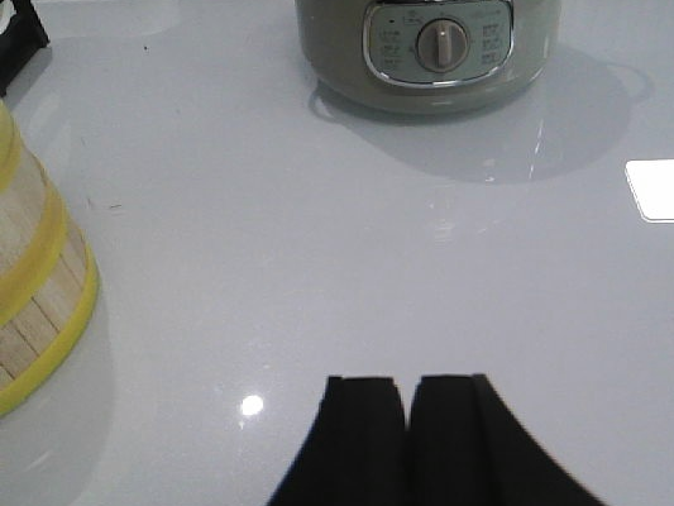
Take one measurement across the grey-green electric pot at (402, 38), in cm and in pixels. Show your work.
Actual size ≈ 22.7 cm
Edges: (301, 39), (554, 39)
Size in pixels = 554 − 301 = 253 px
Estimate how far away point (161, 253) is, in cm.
46.4
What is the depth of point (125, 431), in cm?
36.3
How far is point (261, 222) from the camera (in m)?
0.48
